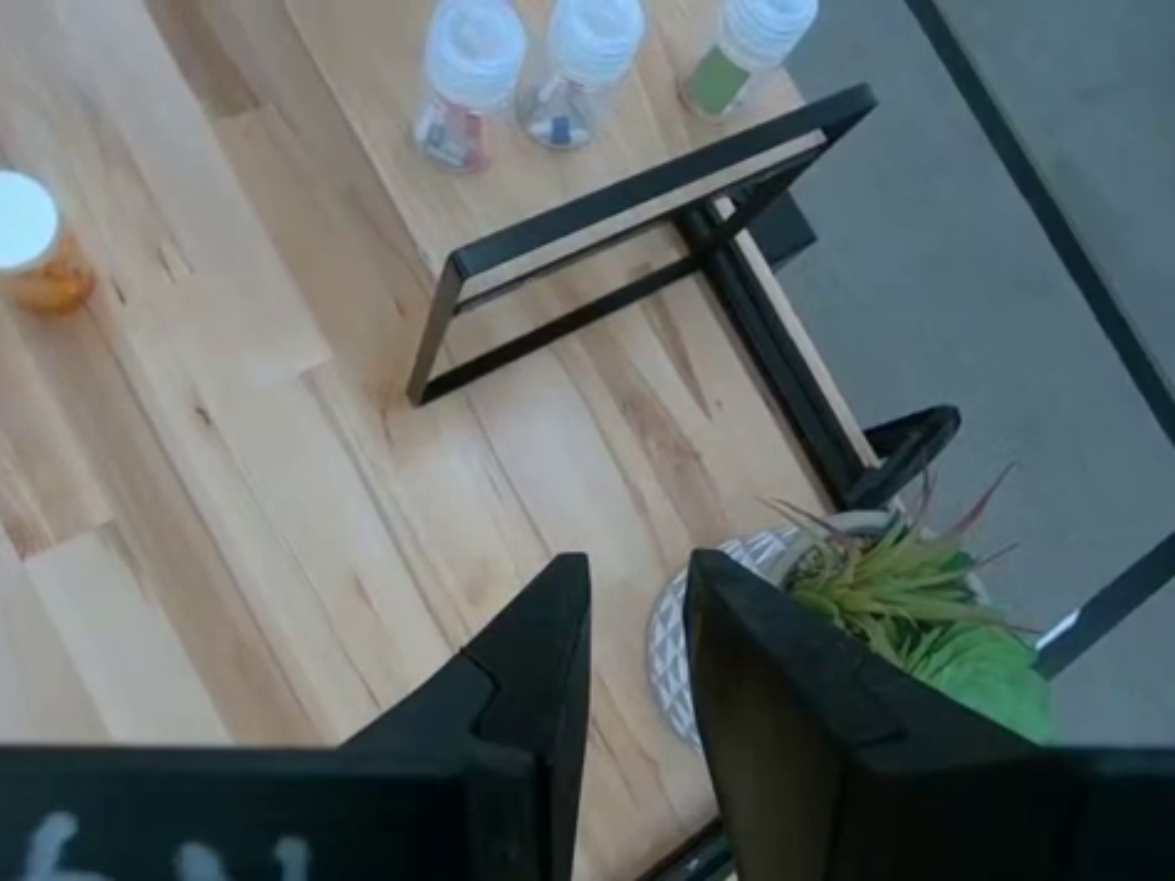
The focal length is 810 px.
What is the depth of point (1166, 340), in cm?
164.5
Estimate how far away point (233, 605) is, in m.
0.401
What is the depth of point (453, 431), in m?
0.448
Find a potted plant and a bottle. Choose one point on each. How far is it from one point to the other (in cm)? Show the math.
Potted plant: at (881, 572), depth ~ 32.0 cm
Bottle: at (580, 90), depth ~ 29.7 cm
Gap across the image ~ 21.8 cm
Depth gap = 32.0 - 29.7 = 2.3 cm
Total distance = sqrt(gap across the image**2 + depth gap**2) = sqrt(21.8**2 + 2.3**2) = 21.9 cm
